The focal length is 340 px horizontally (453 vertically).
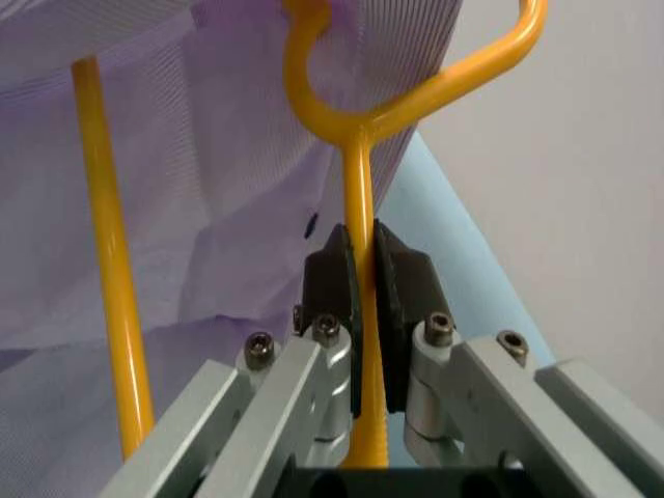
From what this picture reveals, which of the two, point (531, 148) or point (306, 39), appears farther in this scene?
point (531, 148)

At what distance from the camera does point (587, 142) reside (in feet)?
1.70

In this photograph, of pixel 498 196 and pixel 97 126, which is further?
pixel 498 196

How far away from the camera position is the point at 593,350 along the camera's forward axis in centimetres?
54.2

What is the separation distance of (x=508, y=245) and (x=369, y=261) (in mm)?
541

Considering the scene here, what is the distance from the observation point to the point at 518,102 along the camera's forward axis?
1.799ft

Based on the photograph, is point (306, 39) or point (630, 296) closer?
point (306, 39)

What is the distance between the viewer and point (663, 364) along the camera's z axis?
512 mm

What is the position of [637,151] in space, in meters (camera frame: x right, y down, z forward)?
(0.461, -0.110, 0.498)

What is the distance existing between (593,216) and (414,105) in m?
0.55

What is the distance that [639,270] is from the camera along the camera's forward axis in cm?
51.1

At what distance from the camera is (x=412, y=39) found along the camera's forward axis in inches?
4.93

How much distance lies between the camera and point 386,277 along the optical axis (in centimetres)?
10.4

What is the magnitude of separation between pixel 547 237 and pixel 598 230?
0.07 m

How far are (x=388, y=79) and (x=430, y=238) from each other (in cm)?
37.4

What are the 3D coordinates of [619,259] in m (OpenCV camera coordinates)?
(0.454, 0.012, 0.519)

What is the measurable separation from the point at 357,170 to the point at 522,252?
54.4cm

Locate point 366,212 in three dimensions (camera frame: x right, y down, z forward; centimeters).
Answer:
(1.4, -1.0, 12.4)

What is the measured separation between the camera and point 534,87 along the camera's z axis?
1.765 ft

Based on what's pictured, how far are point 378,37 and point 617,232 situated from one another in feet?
1.90

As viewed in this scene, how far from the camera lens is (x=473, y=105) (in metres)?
0.57
